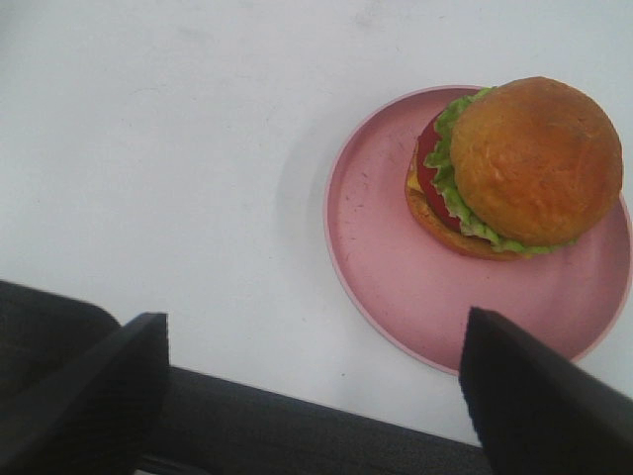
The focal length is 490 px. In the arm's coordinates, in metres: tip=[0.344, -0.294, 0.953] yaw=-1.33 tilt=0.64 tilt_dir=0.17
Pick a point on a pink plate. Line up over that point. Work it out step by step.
Pink plate: at (396, 287)
Where the gripper would land: (291, 353)
Offset right in the picture ≈ 0.071 m
Offset up in the picture ≈ 0.043 m
Picture right, in the arm's axes = (cos(yaw), sin(yaw)) = (cos(-1.33), sin(-1.33)) = (0.238, -0.971)
Picture up, in the arm's axes = (-sin(yaw), cos(yaw)) = (0.971, 0.238)
Move = offset right × picture right + offset up × picture up = 0.071 × (0.238, -0.971) + 0.043 × (0.971, 0.238) = (0.059, -0.059) m
Target = tip + move = (0.344, -0.294) + (0.059, -0.059) = (0.403, -0.353) m
Length of the move = √(0.059² + (-0.059)²) = 0.083 m
Lined up before the move (within 0.02 m)? 0.083 ≥ 0.02, so no
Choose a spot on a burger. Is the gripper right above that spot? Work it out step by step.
Burger: at (519, 166)
Where the gripper would land: (291, 353)
Offset right in the picture ≈ 0.119 m
Offset up in the picture ≈ 0.096 m
Picture right, in the arm's axes = (cos(yaw), sin(yaw)) = (cos(-1.33), sin(-1.33)) = (0.238, -0.971)
Picture up, in the arm's axes = (-sin(yaw), cos(yaw)) = (0.971, 0.238)
Move = offset right × picture right + offset up × picture up = 0.119 × (0.238, -0.971) + 0.096 × (0.971, 0.238) = (0.122, -0.093) m
Target = tip + move = (0.344, -0.294) + (0.122, -0.093) = (0.466, -0.387) m
Length of the move = √(0.122² + (-0.093)²) = 0.153 m
Lined up (within 0.02 m)? 0.153 ≥ 0.02, so no
